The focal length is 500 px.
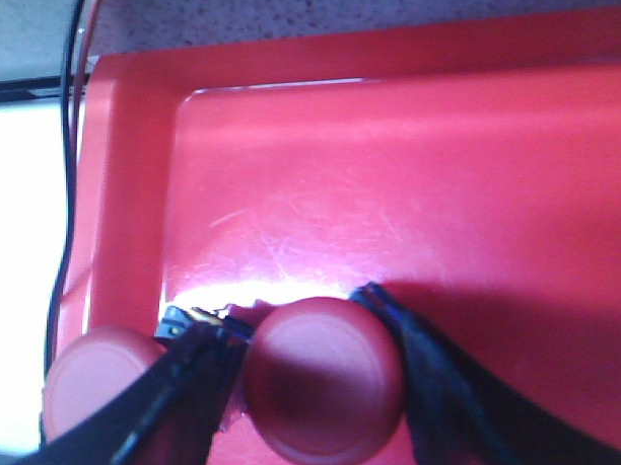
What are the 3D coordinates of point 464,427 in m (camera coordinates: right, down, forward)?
(0.023, 0.029, 0.077)

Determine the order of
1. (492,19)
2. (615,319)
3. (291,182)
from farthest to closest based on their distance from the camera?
(291,182)
(615,319)
(492,19)

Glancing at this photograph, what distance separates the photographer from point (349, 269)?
0.193 metres

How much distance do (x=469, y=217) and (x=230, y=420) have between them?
0.362ft

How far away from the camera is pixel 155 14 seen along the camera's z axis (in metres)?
0.140

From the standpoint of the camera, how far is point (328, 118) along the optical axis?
20.1 centimetres

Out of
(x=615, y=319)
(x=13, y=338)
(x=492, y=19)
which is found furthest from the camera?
(x=13, y=338)

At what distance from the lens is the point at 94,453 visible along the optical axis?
6.7 cm

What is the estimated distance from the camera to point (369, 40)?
163 mm

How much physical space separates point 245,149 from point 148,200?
0.046 meters

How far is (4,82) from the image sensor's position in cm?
24.0

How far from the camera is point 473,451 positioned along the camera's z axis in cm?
7.3

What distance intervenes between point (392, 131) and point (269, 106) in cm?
5.3

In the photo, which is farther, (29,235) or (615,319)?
(29,235)

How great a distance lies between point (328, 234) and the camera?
0.645 ft

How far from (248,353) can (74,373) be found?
0.155 feet

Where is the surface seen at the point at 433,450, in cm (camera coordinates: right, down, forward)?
(2.3, 4.0, 9.4)

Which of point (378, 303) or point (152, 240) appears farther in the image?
point (152, 240)

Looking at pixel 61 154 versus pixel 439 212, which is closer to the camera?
pixel 439 212

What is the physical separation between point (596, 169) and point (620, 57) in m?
0.038

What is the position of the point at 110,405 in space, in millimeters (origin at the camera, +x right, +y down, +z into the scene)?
(-32, 27, 80)

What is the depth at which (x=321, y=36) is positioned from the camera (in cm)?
16.2

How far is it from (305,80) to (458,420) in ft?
0.506
